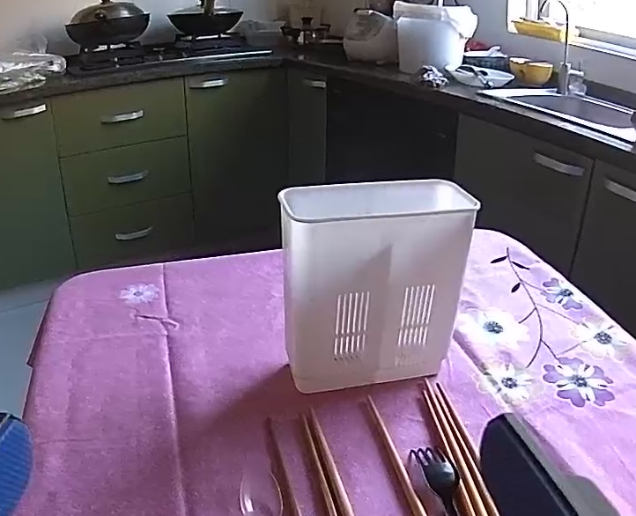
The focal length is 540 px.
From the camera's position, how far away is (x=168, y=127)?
1832mm

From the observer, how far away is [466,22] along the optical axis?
1488 millimetres

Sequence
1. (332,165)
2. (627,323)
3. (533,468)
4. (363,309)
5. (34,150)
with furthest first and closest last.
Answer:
(332,165)
(34,150)
(627,323)
(363,309)
(533,468)

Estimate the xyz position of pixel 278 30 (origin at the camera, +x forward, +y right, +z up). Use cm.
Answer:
(224.6, -15.4, 100.6)

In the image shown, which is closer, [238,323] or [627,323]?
[238,323]

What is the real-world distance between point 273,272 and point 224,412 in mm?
231

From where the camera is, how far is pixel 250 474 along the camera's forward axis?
360mm

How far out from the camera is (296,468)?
0.37 meters

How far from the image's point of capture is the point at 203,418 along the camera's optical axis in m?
0.41

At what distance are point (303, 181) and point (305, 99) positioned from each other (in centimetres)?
32.7

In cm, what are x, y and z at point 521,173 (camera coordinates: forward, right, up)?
(116.5, 46.7, 19.2)

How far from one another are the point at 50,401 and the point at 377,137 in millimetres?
1356

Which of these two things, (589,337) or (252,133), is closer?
(589,337)

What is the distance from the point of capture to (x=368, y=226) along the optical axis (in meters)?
0.37

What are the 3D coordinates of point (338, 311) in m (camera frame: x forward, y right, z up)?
(0.403, 0.016, -0.039)

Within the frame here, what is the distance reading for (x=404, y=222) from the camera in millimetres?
377

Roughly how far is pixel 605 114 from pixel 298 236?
1.31 m

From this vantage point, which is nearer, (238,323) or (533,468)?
(533,468)

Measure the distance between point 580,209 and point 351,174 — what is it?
2.848ft

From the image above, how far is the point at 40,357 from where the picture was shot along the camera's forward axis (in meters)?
0.46

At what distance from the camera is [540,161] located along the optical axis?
3.595 ft

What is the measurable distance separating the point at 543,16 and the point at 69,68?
5.601 ft

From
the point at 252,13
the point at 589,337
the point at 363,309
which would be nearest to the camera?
the point at 363,309
